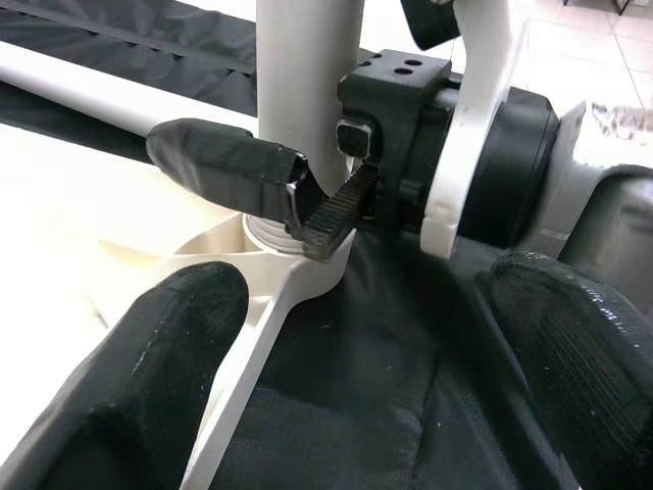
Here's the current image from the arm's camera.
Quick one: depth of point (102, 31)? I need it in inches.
14.8 in
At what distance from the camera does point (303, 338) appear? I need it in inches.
8.3 in
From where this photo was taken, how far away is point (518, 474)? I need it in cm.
17.9 cm
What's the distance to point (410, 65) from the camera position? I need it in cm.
13.0 cm
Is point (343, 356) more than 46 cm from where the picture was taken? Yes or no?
No
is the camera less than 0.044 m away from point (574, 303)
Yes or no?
No
